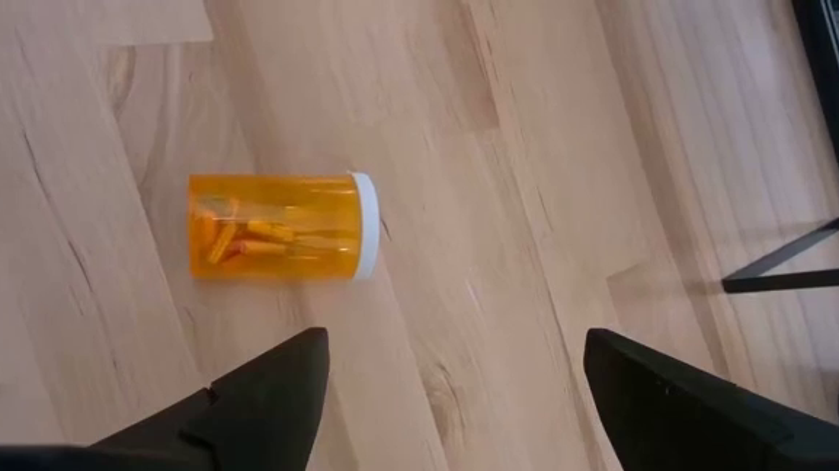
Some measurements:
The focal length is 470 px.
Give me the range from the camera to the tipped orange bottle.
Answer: 18.1 centimetres.
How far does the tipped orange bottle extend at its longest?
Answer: 7.0 centimetres.
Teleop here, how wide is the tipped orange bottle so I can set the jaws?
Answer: 4.0 centimetres.
